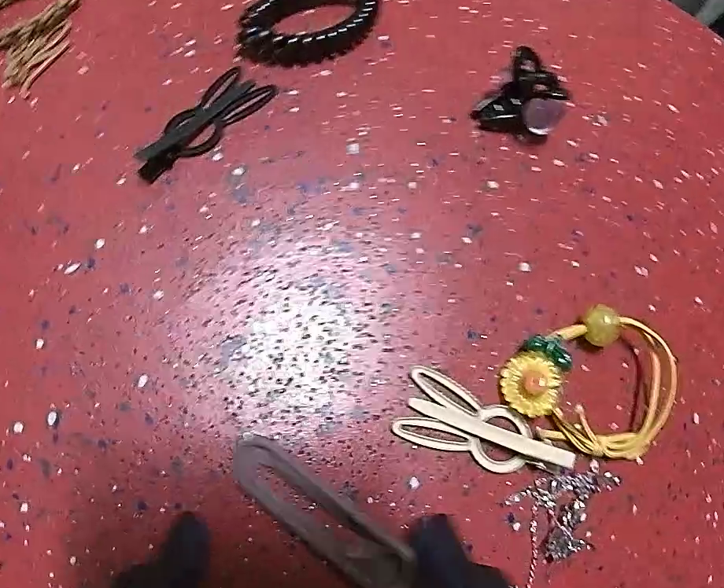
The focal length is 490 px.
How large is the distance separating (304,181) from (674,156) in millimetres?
183

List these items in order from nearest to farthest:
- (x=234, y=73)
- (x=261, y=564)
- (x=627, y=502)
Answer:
(x=261, y=564) → (x=627, y=502) → (x=234, y=73)

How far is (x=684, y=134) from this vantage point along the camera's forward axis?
211 millimetres

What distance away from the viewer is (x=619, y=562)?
133 millimetres

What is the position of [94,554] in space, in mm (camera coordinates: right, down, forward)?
(-73, 69, 105)

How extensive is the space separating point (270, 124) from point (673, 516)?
0.201 m

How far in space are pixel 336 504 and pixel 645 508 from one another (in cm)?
11.3

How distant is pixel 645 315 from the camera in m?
0.164

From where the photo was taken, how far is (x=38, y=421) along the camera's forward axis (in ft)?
0.372

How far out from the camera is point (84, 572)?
102 millimetres

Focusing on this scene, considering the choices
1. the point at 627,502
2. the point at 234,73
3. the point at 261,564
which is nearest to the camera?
the point at 261,564

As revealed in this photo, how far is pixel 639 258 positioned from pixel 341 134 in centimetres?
12.2

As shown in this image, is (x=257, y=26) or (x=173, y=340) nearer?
(x=173, y=340)

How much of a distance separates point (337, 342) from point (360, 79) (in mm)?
101

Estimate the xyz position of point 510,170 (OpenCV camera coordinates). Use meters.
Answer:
(0.054, -0.047, 0.170)

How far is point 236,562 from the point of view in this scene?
0.112 meters

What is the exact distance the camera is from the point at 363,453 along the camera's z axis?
0.128 m

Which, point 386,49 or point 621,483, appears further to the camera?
point 386,49

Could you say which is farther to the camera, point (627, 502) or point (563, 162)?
point (563, 162)

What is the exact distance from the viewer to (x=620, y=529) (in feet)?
0.447

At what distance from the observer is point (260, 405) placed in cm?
12.7

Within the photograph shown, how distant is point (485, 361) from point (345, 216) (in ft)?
0.201

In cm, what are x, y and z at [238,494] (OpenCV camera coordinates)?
(-3.3, 5.3, 11.8)
